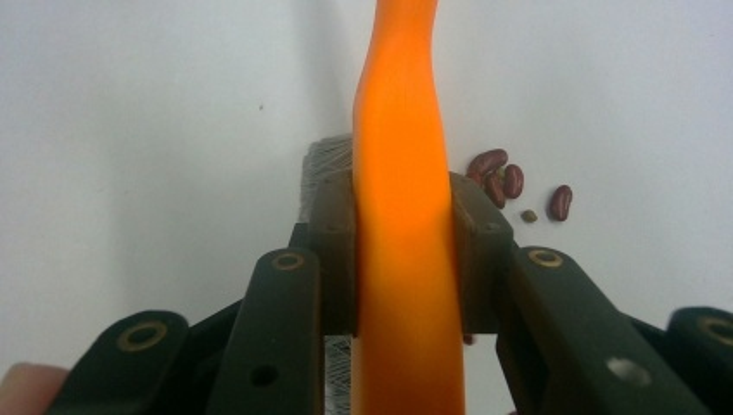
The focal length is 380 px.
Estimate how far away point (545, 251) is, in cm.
7.6
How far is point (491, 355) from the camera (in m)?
0.14
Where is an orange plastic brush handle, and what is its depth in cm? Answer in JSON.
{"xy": [408, 348], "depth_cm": 7.7}
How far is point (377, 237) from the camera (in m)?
0.08
